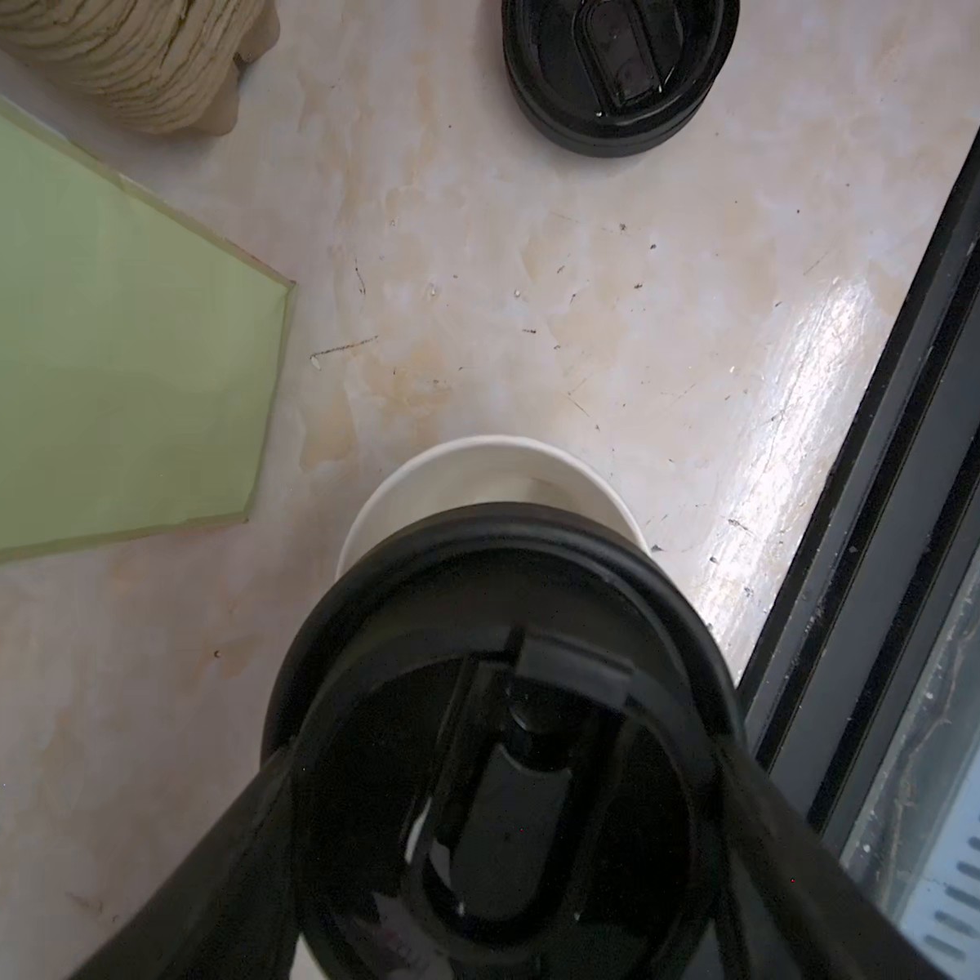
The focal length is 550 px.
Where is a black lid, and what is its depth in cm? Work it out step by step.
Position in the image: (612, 66)
Edge pixels: (510, 78), (714, 78)
Size in pixels = 714 - 510 = 204 px
Real size: about 7.8 cm
Depth = focal length * real size / size in pixels = 550 * 7.8 / 204 = 21.0 cm
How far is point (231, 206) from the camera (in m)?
0.268
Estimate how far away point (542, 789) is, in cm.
8.2
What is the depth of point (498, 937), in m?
0.084
